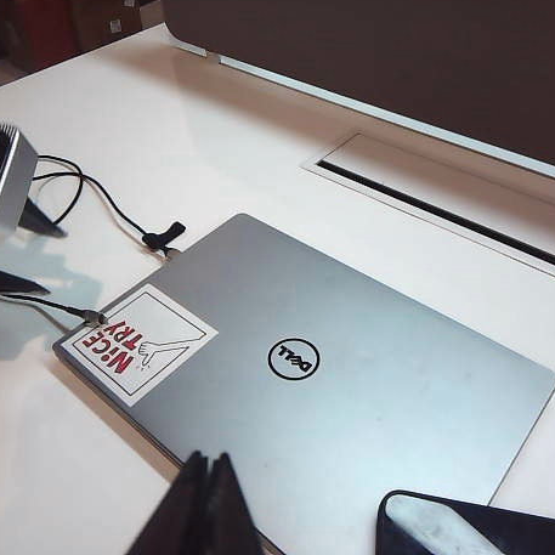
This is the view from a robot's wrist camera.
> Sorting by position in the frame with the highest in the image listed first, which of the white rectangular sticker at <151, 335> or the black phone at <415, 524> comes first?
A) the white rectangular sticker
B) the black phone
A
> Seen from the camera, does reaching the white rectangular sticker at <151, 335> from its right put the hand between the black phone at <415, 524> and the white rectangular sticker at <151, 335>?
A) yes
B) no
A
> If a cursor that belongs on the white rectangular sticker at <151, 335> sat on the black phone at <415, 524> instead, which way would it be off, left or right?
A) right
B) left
A
